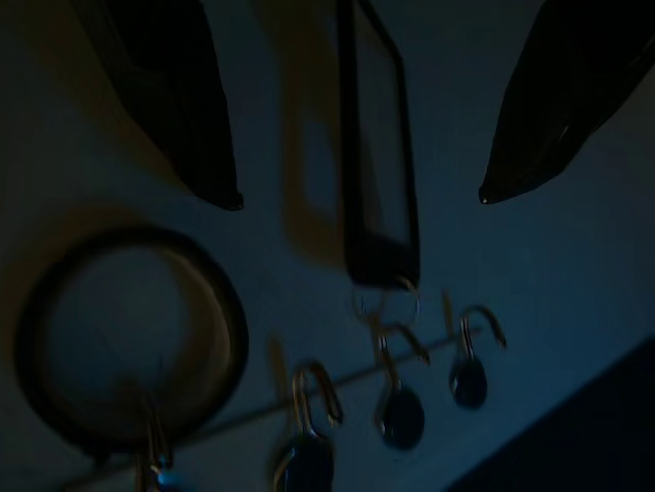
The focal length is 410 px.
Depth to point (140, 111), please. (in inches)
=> roughly 2.9 inches
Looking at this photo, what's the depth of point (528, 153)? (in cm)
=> roughly 9.0 centimetres
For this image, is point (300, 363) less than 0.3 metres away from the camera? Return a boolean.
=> true
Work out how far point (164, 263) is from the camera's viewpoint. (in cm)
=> roughly 9.8 centimetres
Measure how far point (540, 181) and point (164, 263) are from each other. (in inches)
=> roughly 3.6 inches
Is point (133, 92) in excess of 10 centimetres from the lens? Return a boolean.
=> false
